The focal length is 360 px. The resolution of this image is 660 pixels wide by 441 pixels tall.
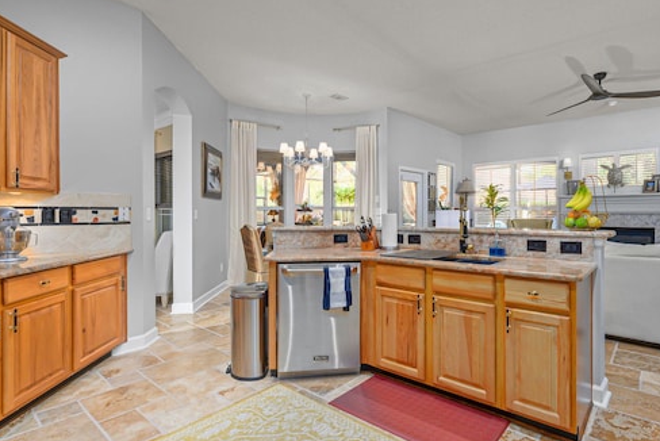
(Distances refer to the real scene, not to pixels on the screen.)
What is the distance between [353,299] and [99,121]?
2.58m

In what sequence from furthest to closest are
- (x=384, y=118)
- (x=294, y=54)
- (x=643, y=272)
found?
(x=384, y=118), (x=294, y=54), (x=643, y=272)

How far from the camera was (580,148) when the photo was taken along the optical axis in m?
6.48

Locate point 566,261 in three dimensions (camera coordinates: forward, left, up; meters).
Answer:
(2.17, -1.55, -0.27)

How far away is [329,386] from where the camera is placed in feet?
8.52

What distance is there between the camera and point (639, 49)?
350 centimetres

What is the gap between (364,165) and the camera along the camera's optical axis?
622 centimetres

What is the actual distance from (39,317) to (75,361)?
469 mm

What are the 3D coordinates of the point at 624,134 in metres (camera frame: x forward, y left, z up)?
(6.00, -5.51, 1.60)

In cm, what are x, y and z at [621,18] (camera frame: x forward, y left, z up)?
(294, -269, 186)

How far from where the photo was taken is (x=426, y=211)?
7073mm

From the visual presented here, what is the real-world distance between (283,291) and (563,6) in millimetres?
3360

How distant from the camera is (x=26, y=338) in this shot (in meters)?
2.36

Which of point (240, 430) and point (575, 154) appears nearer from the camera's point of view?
point (240, 430)

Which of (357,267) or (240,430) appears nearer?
(240,430)

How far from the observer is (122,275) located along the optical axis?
10.7 feet

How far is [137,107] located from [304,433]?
300cm

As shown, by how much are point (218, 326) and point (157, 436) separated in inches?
75.9

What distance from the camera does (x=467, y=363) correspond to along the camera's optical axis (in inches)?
85.3

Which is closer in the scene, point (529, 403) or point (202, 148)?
point (529, 403)

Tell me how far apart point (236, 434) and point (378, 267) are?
1.33 m

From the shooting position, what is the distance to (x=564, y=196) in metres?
6.56

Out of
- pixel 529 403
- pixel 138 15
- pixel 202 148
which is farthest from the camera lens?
pixel 202 148
